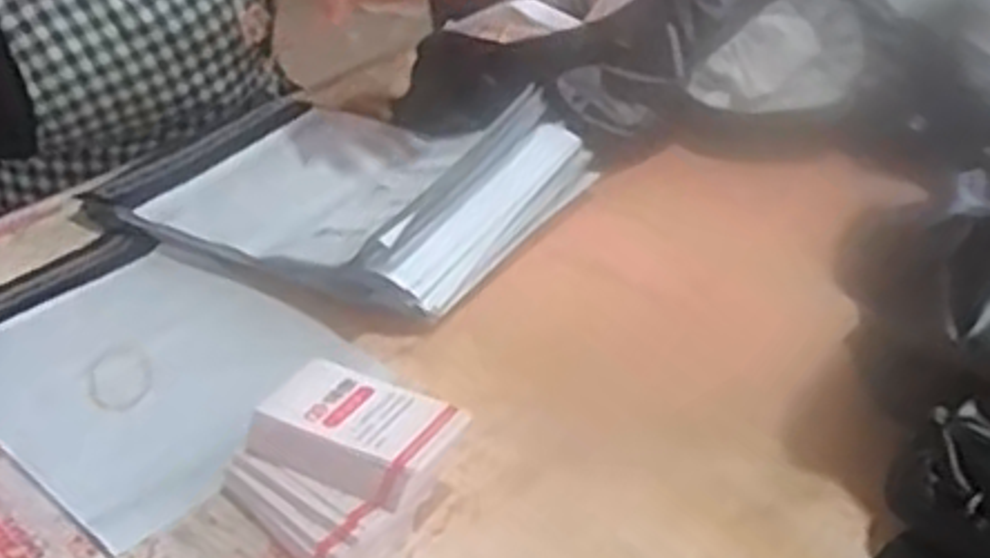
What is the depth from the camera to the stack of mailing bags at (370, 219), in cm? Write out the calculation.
Edges: (87, 203), (598, 176)
Actual size parallel to the image plane ≈ 37.8 cm
Apparent size = √((598 − 87)² + (203 − 176)²) = 512 px
Focal length ≈ 1280 px
Depth = focal length × actual size ÷ apparent size = 1280 × 37.8 ÷ 512 = 94.5 cm
